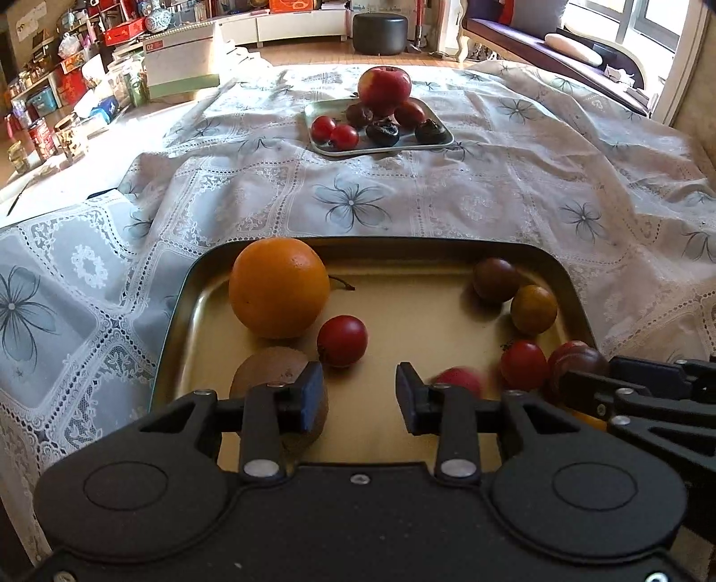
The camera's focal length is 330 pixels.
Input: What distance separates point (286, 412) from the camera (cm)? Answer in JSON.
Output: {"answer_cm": 9.6}
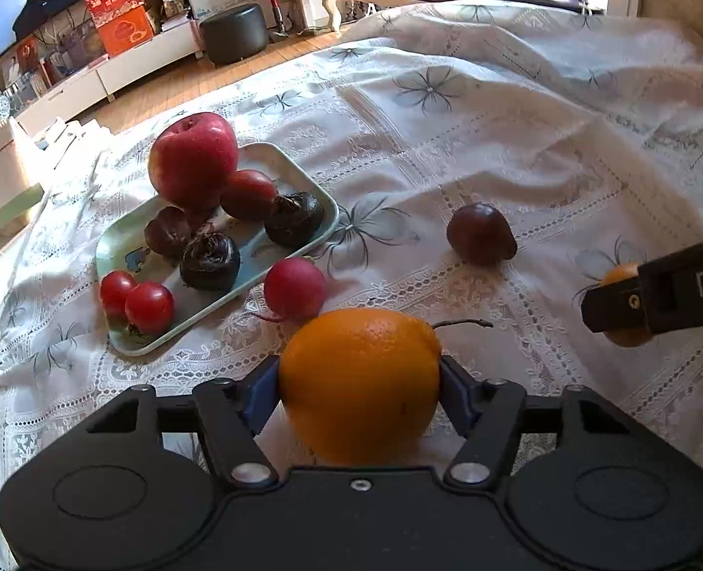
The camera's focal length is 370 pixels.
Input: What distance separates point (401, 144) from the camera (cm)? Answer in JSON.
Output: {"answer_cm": 28.3}
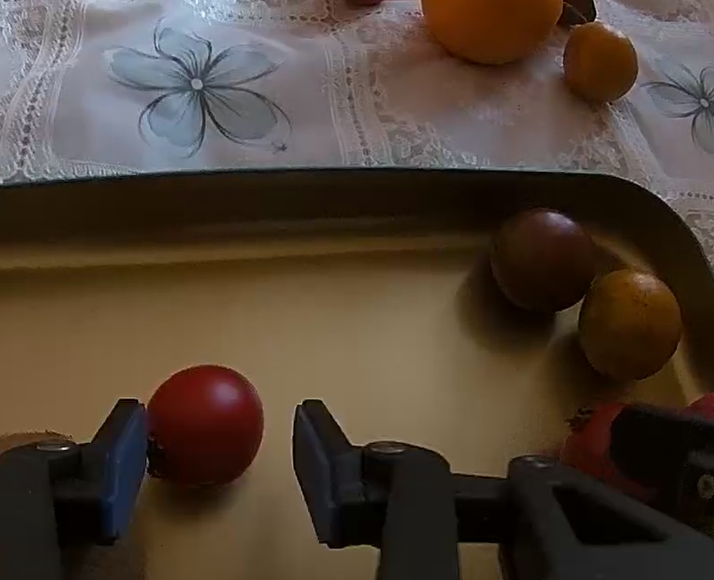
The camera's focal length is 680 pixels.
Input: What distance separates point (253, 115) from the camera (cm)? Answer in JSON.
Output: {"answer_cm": 26.7}
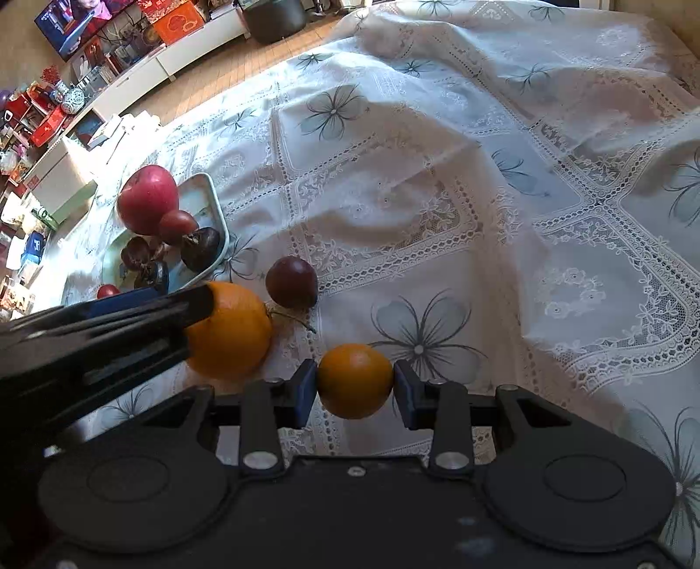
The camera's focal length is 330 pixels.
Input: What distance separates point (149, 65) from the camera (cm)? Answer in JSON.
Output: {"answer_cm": 170.0}
